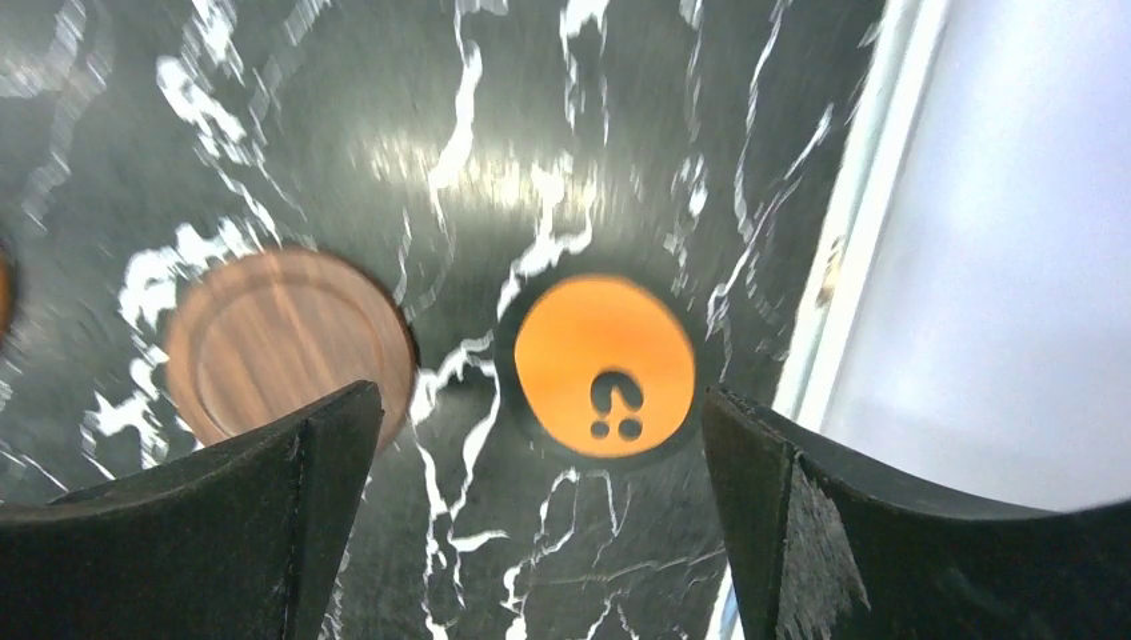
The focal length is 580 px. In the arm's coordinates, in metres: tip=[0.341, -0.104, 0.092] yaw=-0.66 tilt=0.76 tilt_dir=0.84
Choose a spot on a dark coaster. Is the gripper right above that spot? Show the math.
Dark coaster: at (288, 327)
Spot straight below the gripper: (530, 348)
Offset right in the picture: about -0.089 m
Offset up in the picture: about 0.011 m
Picture right, in the arm's axes = (cos(yaw), sin(yaw)) = (cos(-0.66), sin(-0.66)) = (0.790, -0.613)
Picture up, in the arm's axes = (-sin(yaw), cos(yaw)) = (0.613, 0.790)
Move = offset right * picture right + offset up * picture up = -0.089 * (0.790, -0.613) + 0.011 * (0.613, 0.790) = (-0.064, 0.063) m
Target = tip + move = (0.341, -0.104) + (-0.064, 0.063) = (0.277, -0.041) m
Distance to move = sqrt((-0.064)^2 + 0.063^2) = 0.090 m
Lined up (within 0.02 m)? 0.090 >= 0.02, so no
